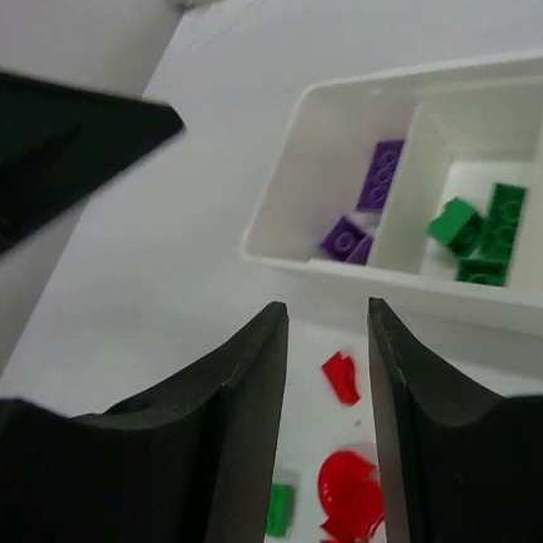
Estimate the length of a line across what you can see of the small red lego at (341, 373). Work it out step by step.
Physical size ≈ 3.5 cm
Edges: (333, 356), (355, 402)
Apparent size = √((355 - 333)² + (402 - 356)²) = 51 px
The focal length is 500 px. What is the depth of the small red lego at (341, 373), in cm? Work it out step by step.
Depth = focal length × physical size / apparent size = 500 × 3.5 / 51 = 34.3 cm
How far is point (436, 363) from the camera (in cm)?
9.4
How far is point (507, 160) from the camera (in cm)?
34.9
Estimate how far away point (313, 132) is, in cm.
37.0
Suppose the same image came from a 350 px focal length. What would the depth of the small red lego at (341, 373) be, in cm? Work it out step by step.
Depth = focal length × physical size / apparent size = 350 × 3.5 / 51 = 24.0 cm
